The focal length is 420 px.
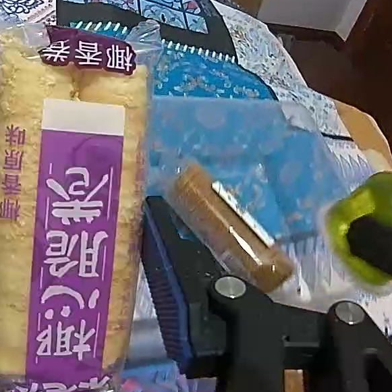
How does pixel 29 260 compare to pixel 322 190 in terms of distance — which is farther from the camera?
pixel 322 190

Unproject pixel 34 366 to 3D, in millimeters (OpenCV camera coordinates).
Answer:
(-38, 47, 97)

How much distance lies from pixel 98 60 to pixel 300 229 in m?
0.280

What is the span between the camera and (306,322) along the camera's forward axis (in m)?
0.086

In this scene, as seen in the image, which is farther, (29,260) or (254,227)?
(254,227)

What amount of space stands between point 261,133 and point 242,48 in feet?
0.565

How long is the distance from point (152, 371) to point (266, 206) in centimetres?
17.2

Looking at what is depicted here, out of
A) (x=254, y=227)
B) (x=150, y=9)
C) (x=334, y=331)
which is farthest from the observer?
(x=150, y=9)

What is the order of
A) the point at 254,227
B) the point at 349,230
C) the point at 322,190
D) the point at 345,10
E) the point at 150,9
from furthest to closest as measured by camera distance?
the point at 345,10 > the point at 150,9 > the point at 322,190 > the point at 254,227 > the point at 349,230

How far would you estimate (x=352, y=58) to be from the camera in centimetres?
211.6

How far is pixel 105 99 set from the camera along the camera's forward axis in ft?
0.356

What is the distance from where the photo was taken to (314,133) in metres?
0.437

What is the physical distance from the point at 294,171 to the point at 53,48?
0.316 metres

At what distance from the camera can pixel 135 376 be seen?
0.747 feet

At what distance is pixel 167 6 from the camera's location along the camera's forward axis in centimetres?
46.7

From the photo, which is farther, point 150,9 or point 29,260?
point 150,9

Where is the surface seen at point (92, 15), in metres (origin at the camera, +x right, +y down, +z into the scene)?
(-0.103, -0.187, 0.392)

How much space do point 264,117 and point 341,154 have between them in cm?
10.8

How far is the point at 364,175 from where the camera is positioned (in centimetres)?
43.6

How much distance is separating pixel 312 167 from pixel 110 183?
1.062 feet

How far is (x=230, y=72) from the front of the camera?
0.444m

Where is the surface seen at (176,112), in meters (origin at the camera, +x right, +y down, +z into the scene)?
(-0.014, -0.060, 0.297)

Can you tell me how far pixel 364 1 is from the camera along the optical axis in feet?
6.400
